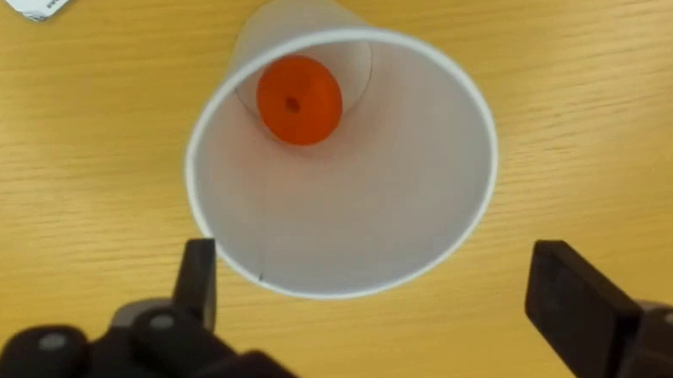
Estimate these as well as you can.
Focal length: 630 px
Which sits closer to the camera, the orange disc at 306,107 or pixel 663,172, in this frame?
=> That's the orange disc at 306,107.
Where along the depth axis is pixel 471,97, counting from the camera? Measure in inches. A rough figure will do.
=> 7in from the camera.
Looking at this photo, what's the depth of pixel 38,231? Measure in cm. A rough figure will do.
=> 29cm.
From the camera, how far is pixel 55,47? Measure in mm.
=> Approximately 252mm.
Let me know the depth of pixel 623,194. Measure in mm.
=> It's roughly 338mm from the lens.
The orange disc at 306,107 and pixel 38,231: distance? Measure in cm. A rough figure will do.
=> Best guess: 15cm.
